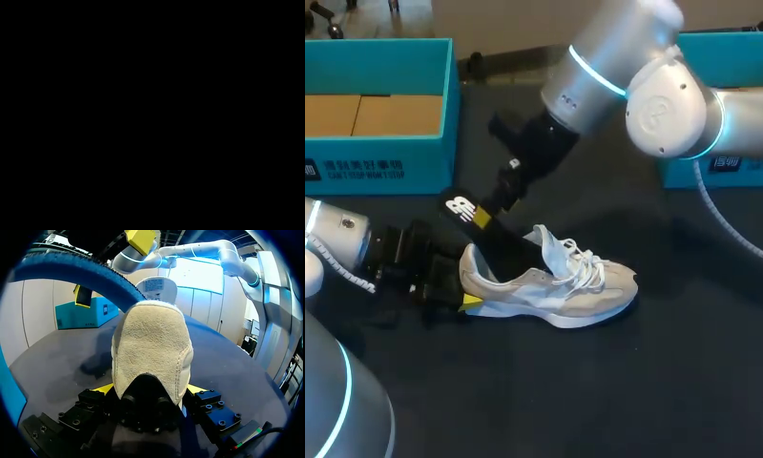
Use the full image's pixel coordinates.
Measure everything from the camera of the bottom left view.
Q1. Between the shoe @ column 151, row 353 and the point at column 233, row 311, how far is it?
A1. 275.2 centimeters

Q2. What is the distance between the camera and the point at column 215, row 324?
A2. 201.5 centimeters

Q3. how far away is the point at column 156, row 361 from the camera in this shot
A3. 6.2 centimeters

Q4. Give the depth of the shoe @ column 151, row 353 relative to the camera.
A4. 6.2 centimeters

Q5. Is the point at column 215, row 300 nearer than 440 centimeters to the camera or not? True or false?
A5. true

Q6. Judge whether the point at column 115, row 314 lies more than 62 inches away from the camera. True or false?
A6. false

